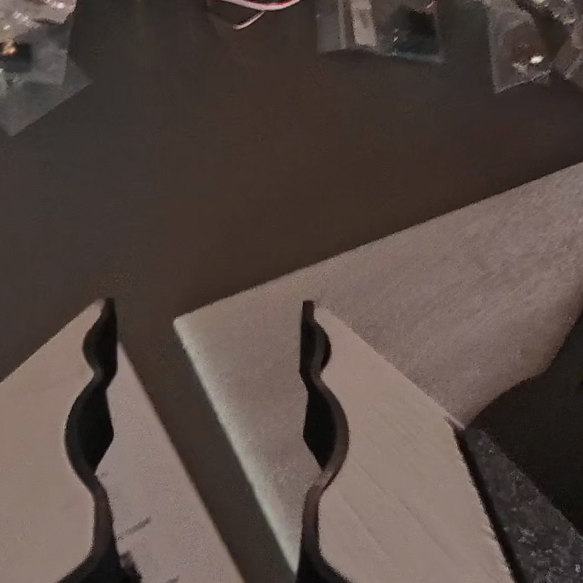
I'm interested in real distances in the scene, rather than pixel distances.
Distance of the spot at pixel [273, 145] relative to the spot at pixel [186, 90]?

About 4.5 cm, straight-line.

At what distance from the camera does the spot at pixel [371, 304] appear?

About 23.3 cm from the camera.

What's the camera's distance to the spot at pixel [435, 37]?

30.6 cm.

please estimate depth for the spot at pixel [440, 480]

The camera is 8.4 cm from the spot at pixel [440, 480].

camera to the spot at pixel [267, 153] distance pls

About 25.4 cm.

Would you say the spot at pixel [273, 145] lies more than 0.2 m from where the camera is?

Yes.

